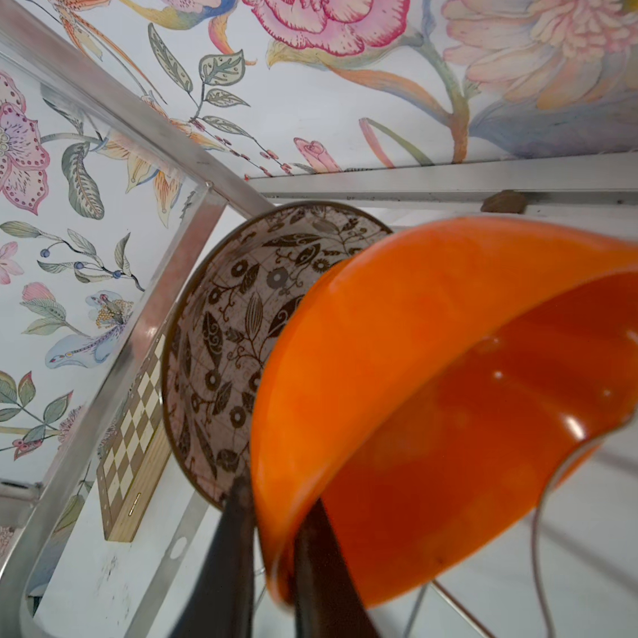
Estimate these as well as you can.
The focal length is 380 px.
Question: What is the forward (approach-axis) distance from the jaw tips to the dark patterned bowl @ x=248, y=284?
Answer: around 9.9 cm

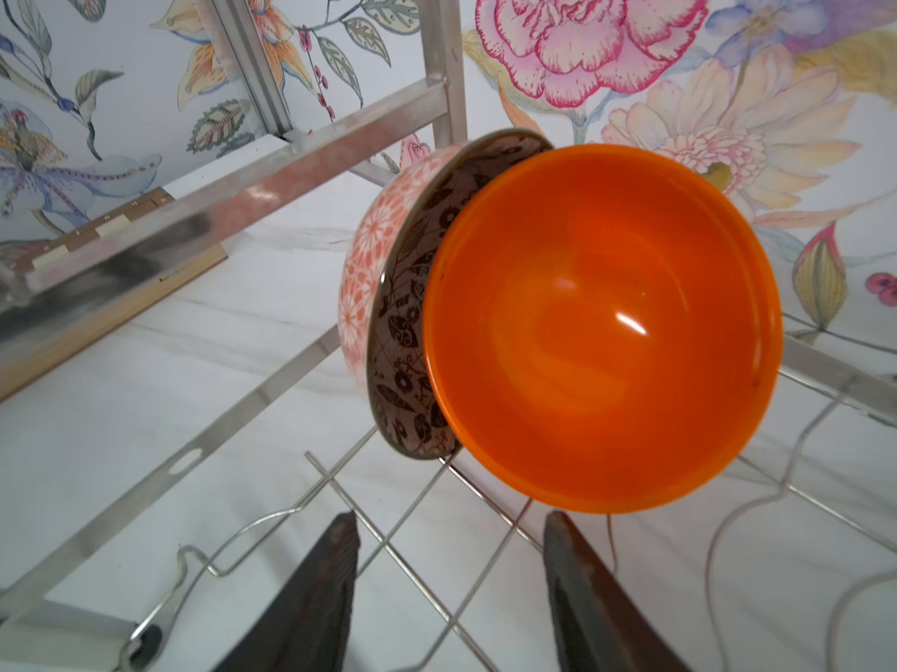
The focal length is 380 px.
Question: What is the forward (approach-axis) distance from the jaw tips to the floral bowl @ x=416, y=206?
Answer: around 3.4 cm

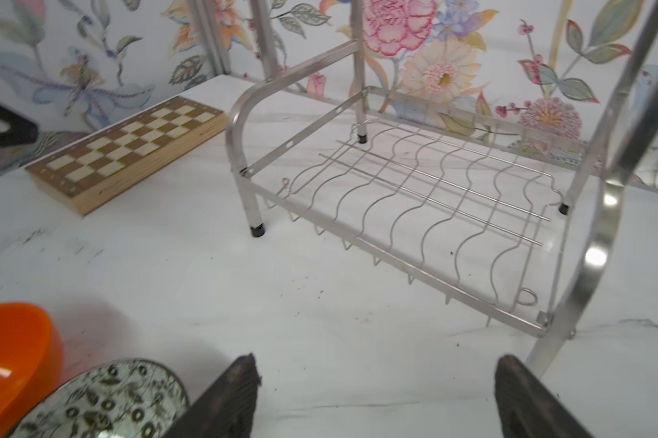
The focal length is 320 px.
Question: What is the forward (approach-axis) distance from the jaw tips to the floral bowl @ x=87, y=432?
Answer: around 7.0 cm

